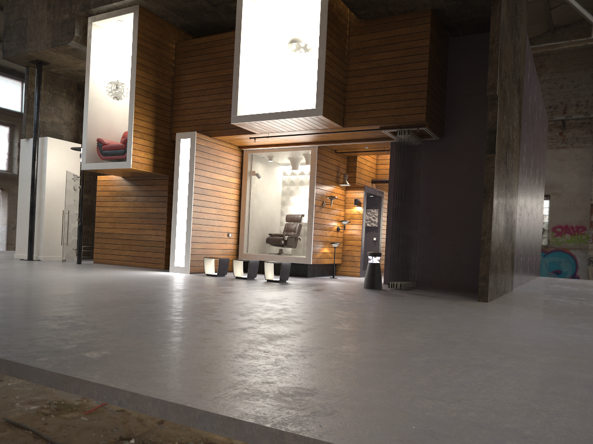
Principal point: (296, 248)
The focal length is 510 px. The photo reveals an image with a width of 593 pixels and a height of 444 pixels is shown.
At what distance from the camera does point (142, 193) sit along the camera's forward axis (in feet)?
40.9

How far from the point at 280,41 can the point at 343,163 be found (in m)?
3.29

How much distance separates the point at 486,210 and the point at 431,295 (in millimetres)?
1710

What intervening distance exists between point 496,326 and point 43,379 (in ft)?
14.3

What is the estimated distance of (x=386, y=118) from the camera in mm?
9493

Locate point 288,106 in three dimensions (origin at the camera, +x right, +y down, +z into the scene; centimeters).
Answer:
(-19, -315, 1143)

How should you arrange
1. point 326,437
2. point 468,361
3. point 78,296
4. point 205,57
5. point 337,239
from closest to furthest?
1. point 326,437
2. point 468,361
3. point 78,296
4. point 205,57
5. point 337,239

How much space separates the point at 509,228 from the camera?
999cm

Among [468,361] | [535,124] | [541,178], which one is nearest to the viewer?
[468,361]

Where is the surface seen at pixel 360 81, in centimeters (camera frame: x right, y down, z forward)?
(122, -317, 975)

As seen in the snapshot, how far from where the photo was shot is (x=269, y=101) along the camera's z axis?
36.0 feet

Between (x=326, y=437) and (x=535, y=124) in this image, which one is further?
(x=535, y=124)

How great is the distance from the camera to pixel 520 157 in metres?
11.6

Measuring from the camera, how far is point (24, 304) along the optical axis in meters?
5.27

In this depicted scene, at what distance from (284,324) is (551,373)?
7.67ft

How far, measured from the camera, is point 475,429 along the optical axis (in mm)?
2230

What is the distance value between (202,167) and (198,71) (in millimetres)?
2291

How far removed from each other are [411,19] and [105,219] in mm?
8638

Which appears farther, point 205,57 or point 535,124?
point 535,124

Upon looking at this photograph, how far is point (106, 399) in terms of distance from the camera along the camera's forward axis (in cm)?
260

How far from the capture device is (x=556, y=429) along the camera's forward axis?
228 cm

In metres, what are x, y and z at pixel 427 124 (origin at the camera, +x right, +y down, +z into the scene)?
(2.38, -2.23, 9.30)

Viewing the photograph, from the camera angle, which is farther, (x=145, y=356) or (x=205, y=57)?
(x=205, y=57)
